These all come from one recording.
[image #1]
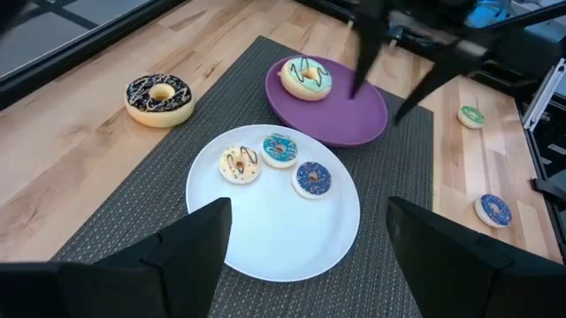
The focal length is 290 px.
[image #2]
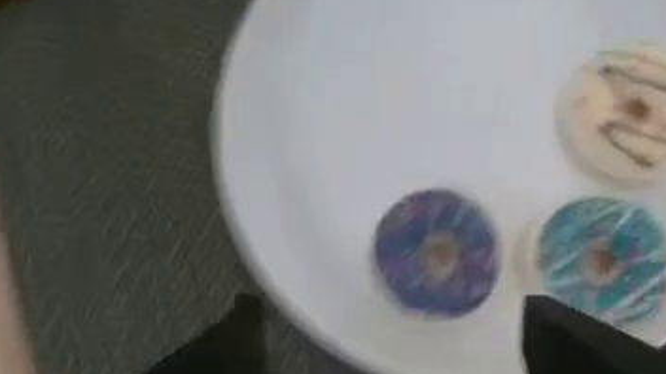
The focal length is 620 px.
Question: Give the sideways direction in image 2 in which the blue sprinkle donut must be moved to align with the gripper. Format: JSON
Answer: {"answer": "left"}

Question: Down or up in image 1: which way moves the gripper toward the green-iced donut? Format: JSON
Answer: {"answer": "up"}

